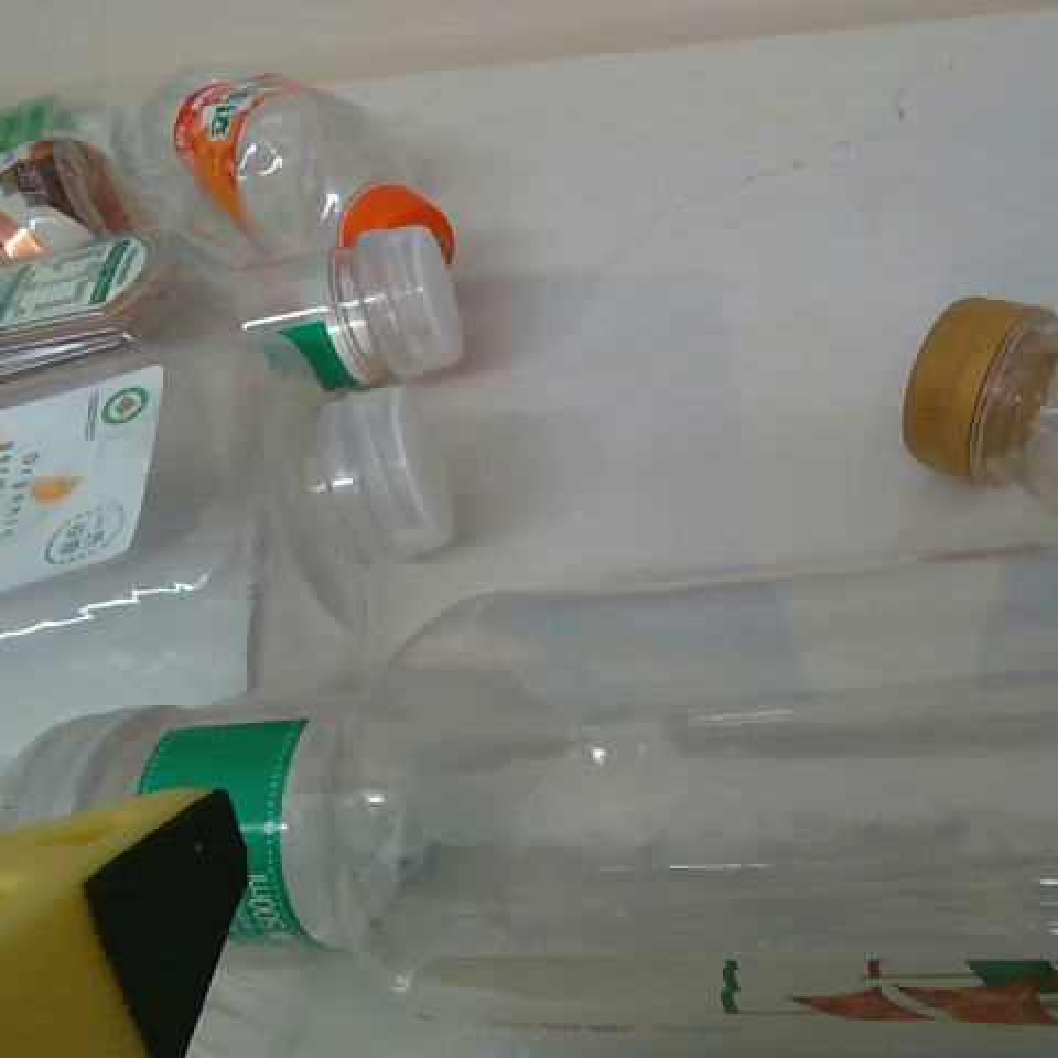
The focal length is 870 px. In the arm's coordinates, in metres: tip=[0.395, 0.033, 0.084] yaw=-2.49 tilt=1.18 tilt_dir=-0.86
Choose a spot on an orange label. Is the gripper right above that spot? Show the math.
Orange label: pixel (214, 115)
Where the gripper would land: (711, 975)
Offset right in the picture ≈ -0.151 m
Offset up in the picture ≈ 0.252 m
Picture right, in the arm's axes = (cos(yaw), sin(yaw)) = (cos(-2.49), sin(-2.49)) = (-0.795, -0.606)
Picture up, in the arm's axes = (-sin(yaw), cos(yaw)) = (0.606, -0.795)
Move = offset right × picture right + offset up × picture up = -0.151 × (-0.795, -0.606) + 0.252 × (0.606, -0.795) = (0.273, -0.109) m
New position = tip + move = (0.395, 0.033) + (0.273, -0.109) = (0.668, -0.076) m
Length of the move = √(0.273² + (-0.109)²) = 0.294 m
Lined up (within 0.02 m)? 0.294 ≥ 0.02, so no
